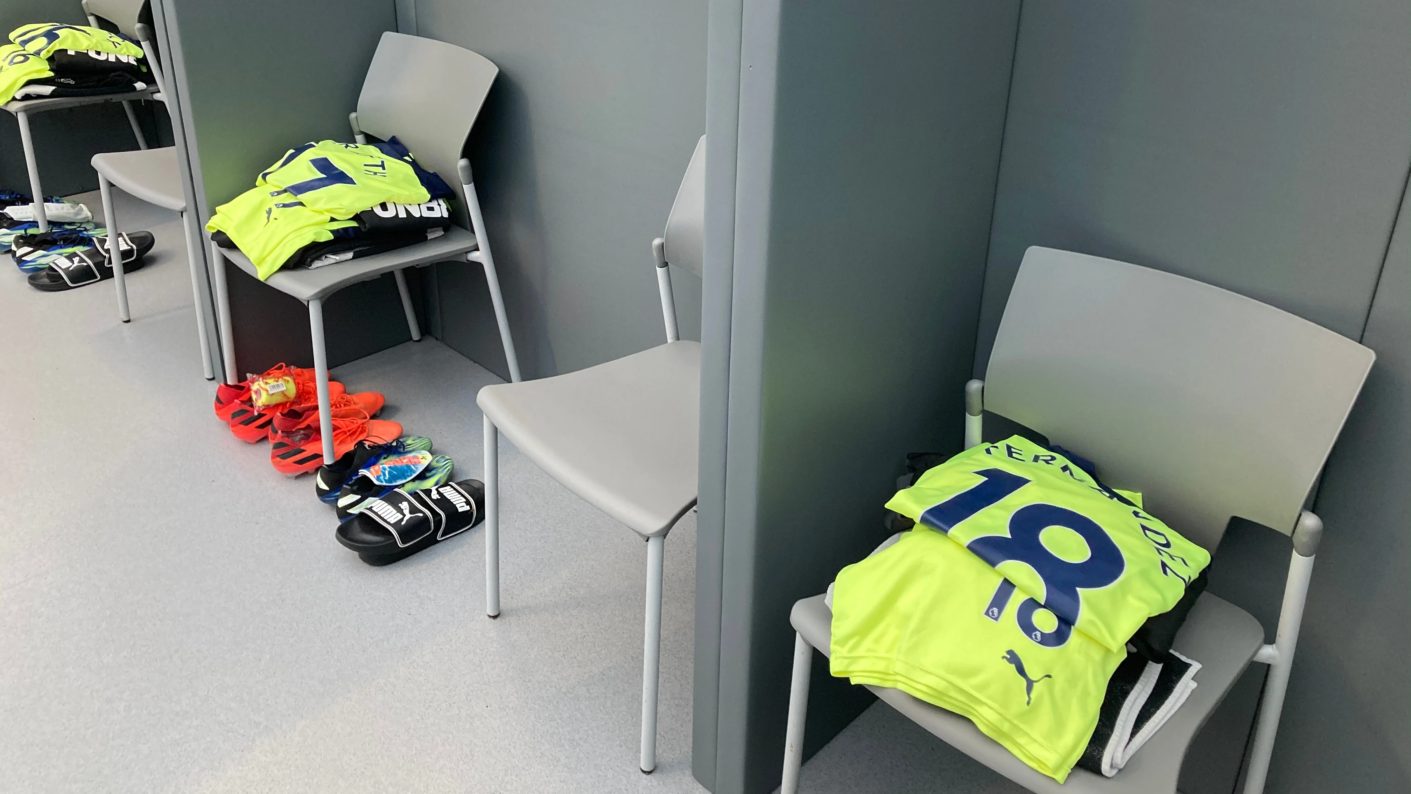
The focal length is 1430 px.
> which of the pile of clothing at (1026, 605) and the grey plastic chair at (617, 431) does the camera see from farther away
1) the grey plastic chair
2) the pile of clothing
1)
> Can you tell whether the black puma slide sandal at (412, 520) is broader than 0.2 metres?
1) No
2) Yes
1)
> Which one is less deep in the scene, the chair backrest at (1174, 389) or the chair seat at (359, 266)?
1) the chair backrest
2) the chair seat
1)
> how long the chair seat at (359, 266) is?
1) 0.42 metres
2) 0.29 metres
3) 0.61 metres
1)
> teleop here, will the pile of clothing at (1026, 605) fit between the pads at 0.7 metres open?
1) No
2) Yes
2)
> Estimate the real-world distance between the grey plastic chair at (617, 431) and the chair backrest at (1174, 389).
1) 0.19 metres
2) 0.74 metres
3) 0.38 metres
2)
> Give me the longest visible dimension of the chair backrest at (1174, 389).
1) 0.78 metres
2) 0.42 metres
2)
